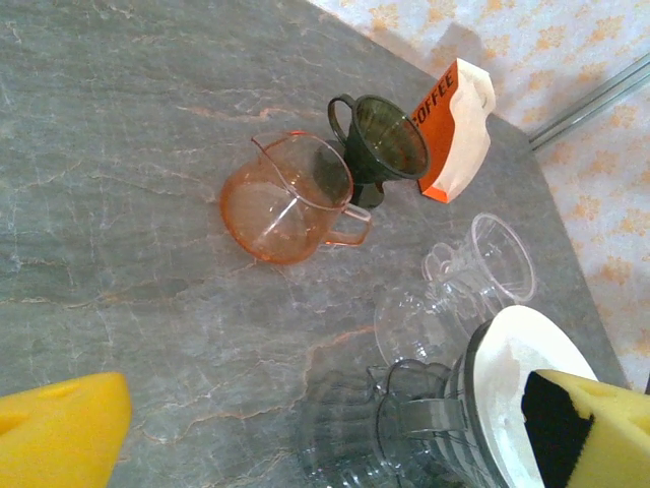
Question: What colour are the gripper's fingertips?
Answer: Yellow

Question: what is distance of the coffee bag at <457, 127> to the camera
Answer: 49.7 cm

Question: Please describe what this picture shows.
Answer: The picture shows a gripper with yellow fingertips above a grey, marbled surface that holds translucent coffee-making vessels, clear glassware and a packet, beside a wall with an orange floral pattern.

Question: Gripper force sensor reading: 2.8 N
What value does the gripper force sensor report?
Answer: The gripper force sensor reports 2.8 N.

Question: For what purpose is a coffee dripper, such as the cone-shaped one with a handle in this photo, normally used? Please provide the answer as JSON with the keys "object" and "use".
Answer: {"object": "coffee dripper", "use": "holding a filter and ground coffee while hot water is poured through to brew coffee"}

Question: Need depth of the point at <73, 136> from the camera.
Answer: 31.3 cm

